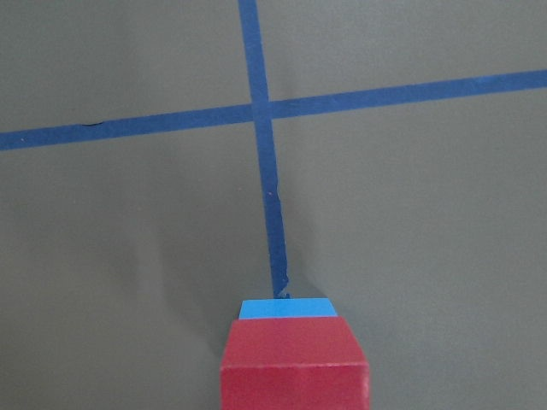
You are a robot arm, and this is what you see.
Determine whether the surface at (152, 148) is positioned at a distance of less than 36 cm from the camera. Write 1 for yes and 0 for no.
1
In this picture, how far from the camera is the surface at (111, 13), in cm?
22.0
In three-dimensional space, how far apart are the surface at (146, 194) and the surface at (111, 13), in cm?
10.2
